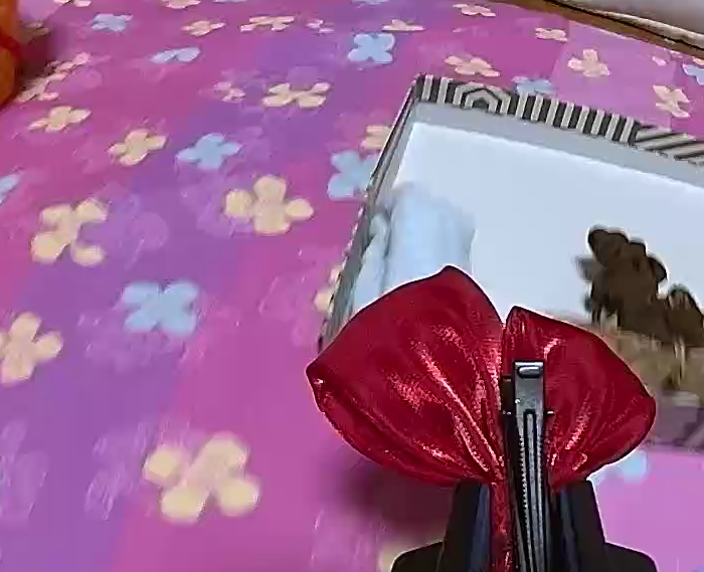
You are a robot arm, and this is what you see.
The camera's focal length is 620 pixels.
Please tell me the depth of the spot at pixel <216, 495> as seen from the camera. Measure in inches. 8.4
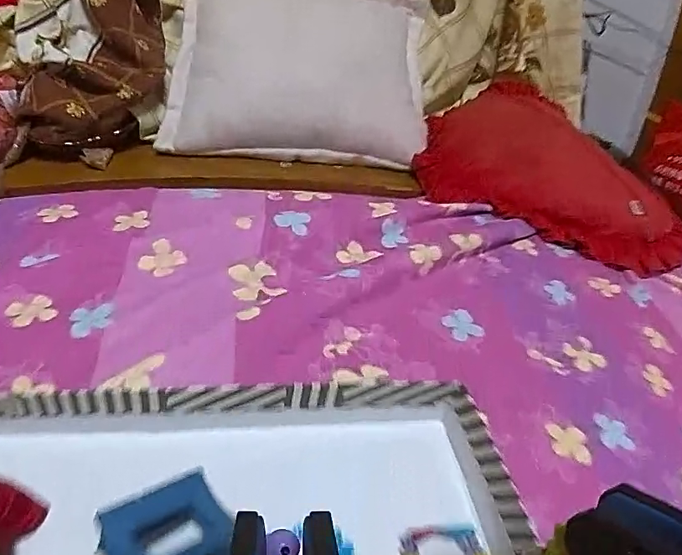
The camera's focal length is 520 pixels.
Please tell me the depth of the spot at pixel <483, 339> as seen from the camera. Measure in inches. 16.3
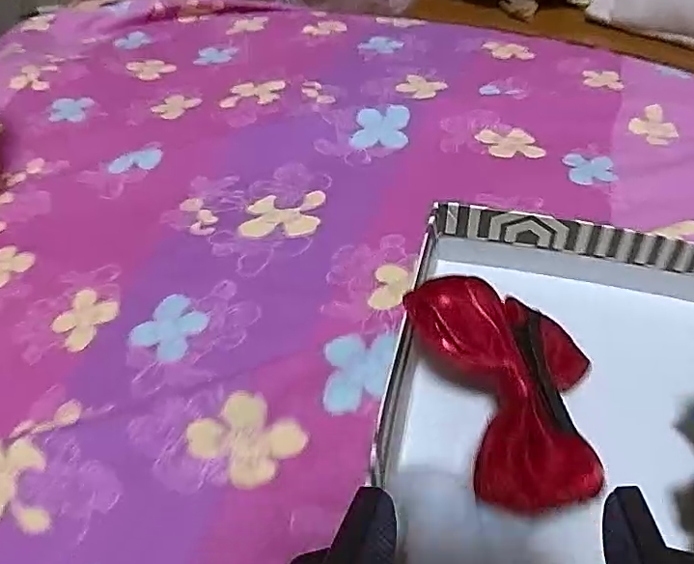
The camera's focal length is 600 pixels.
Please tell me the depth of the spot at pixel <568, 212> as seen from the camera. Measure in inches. 12.5
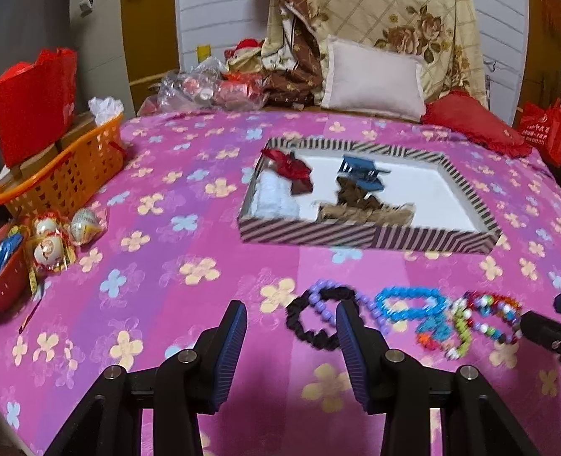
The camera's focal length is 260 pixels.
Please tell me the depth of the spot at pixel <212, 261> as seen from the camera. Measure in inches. 10.7
